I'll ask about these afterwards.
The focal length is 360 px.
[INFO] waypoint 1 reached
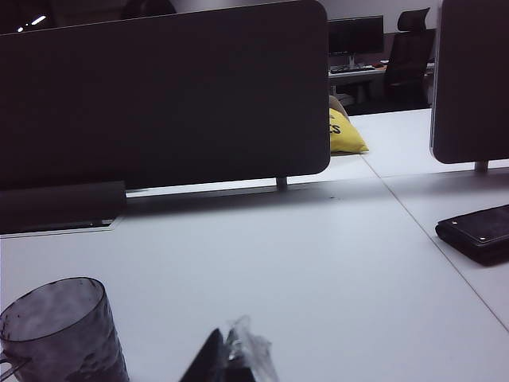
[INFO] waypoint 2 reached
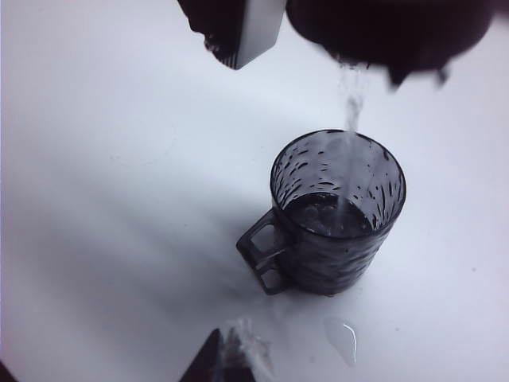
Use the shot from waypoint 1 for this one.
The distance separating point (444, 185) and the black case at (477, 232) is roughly 24.6 cm.
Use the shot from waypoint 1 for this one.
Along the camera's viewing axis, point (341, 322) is 37.0 cm out.
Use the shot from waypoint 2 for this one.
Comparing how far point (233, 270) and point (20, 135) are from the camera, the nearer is point (233, 270).
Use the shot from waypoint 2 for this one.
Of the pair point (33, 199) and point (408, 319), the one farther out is point (33, 199).
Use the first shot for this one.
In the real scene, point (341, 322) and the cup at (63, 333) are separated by 25.1 cm, point to point.
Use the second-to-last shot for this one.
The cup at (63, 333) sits 25.5 cm from the camera.
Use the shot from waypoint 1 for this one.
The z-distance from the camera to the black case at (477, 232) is 45.6 cm.
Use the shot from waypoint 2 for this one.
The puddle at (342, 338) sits 25.2 cm from the camera.
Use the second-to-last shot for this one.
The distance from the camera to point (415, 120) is 123.8 cm.
